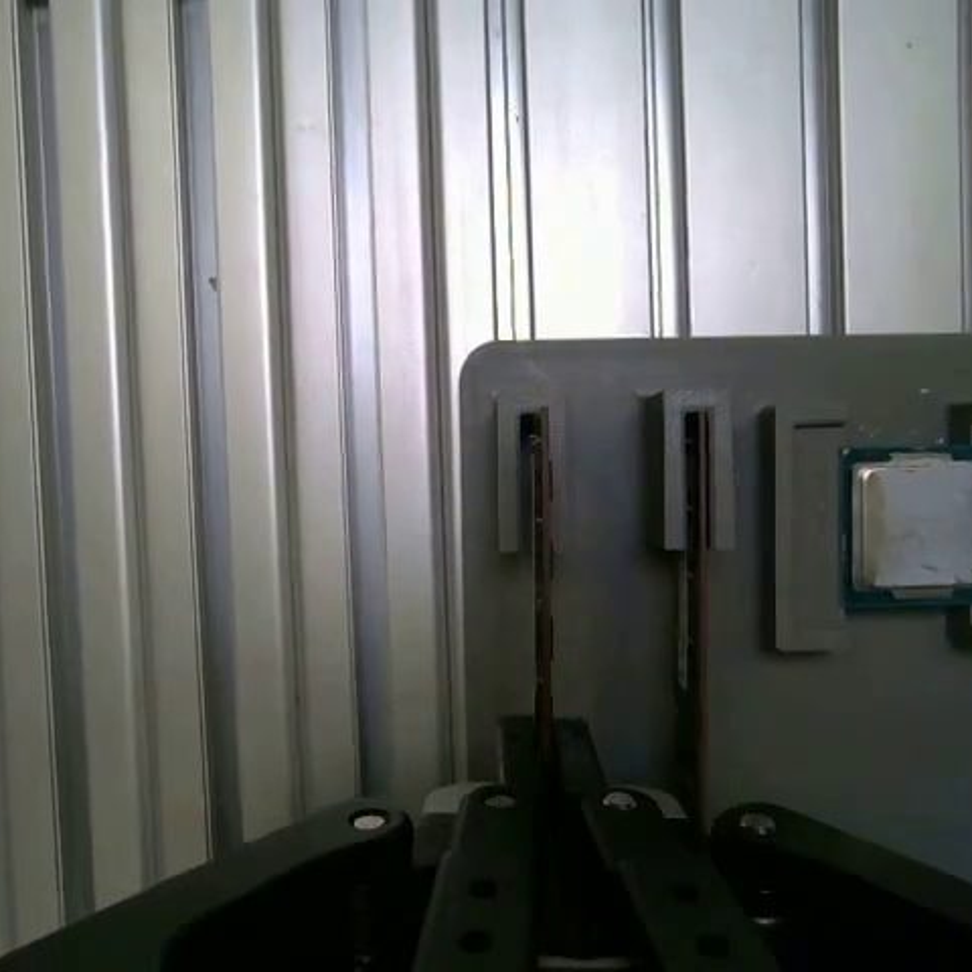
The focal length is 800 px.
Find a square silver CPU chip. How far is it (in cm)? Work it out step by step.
Location: (922, 545)
Opposite edges: (920, 453), (922, 602)
Apparent span = √((922 - 920)² + (602 - 453)²) = 149 px
Physical span ≈ 3.5 cm
Depth = focal length · physical span / apparent span = 800 · 3.5 / 149 = 18.8 cm
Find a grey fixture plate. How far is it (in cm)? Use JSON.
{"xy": [958, 754], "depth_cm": 19.6}
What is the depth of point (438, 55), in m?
0.199
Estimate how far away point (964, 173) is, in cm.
19.8
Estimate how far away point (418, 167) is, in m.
0.200
